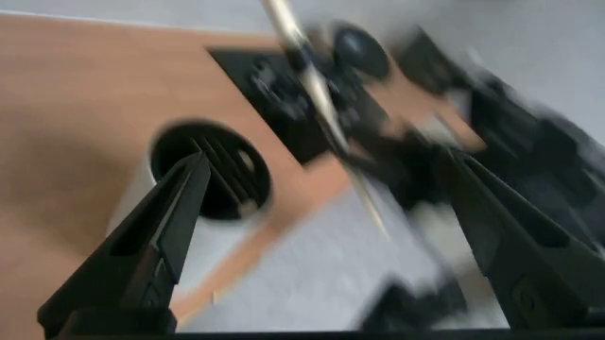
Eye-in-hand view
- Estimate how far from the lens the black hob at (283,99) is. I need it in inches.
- 34.0 in
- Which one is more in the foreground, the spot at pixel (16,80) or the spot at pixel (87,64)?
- The spot at pixel (16,80)
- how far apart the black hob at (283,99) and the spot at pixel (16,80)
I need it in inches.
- 22.2 in
